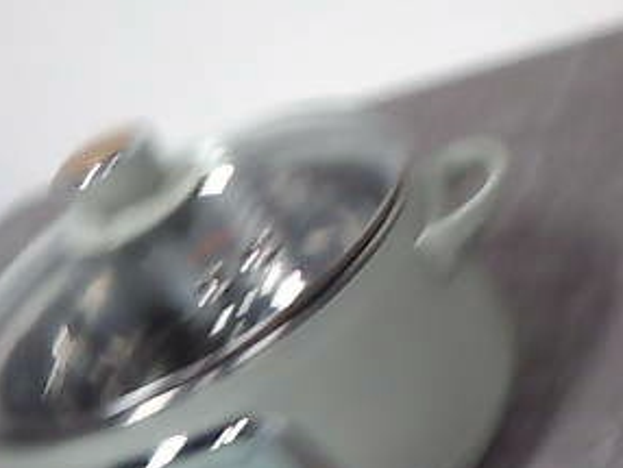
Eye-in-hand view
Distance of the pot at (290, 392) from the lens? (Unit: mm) It's 356 mm away.
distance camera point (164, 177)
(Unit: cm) The camera is 43 cm from point (164, 177).
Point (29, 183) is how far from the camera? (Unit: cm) Estimated at 116 cm.
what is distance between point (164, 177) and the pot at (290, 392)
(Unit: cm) Around 13 cm.
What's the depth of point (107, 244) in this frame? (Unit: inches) Roughly 17 in from the viewpoint.
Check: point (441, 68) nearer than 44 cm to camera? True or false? False.
